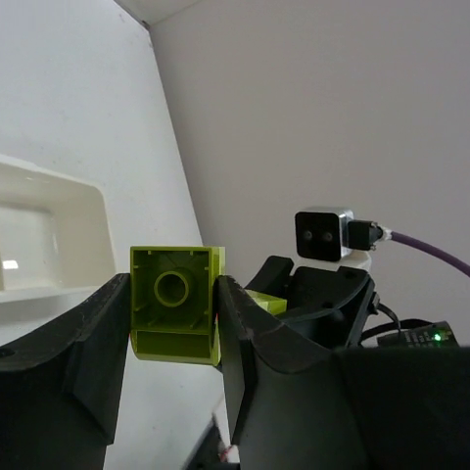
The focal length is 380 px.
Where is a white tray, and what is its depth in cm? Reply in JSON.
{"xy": [32, 240], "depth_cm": 34.3}
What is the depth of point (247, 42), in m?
0.718
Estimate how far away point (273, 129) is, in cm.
71.5
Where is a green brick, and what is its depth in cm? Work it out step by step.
Location: (174, 312)
Opposite edges: (177, 247), (177, 361)
Size in the image = 361 - 247 = 114 px
Real size ≈ 4.4 cm
Distance = focal length · real size / size in the image = 380 · 4.4 / 114 = 14.7 cm
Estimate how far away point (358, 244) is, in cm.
29.9
